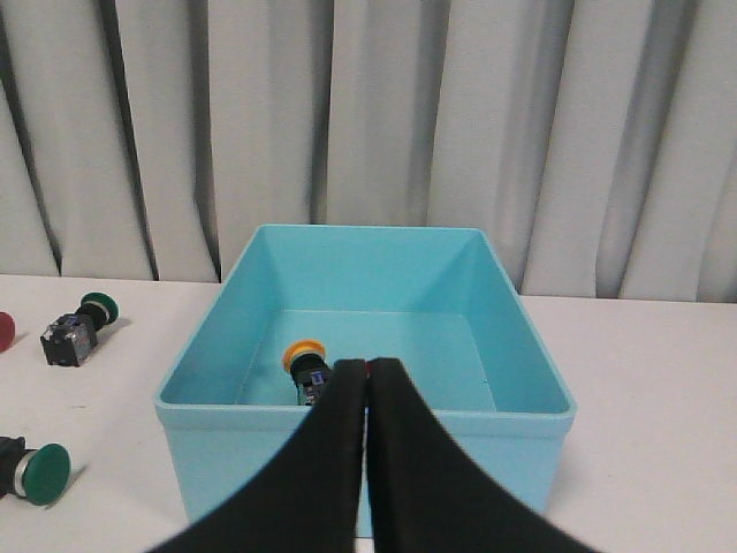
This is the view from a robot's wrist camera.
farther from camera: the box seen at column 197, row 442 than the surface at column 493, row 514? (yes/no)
Yes

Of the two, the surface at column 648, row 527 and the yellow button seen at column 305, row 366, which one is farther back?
yellow button seen at column 305, row 366

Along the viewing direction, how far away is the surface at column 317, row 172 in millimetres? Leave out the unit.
630

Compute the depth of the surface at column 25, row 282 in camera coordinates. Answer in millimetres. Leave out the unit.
676

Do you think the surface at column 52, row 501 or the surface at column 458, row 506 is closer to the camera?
surface at column 458, row 506

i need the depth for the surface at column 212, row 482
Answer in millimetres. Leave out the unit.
330

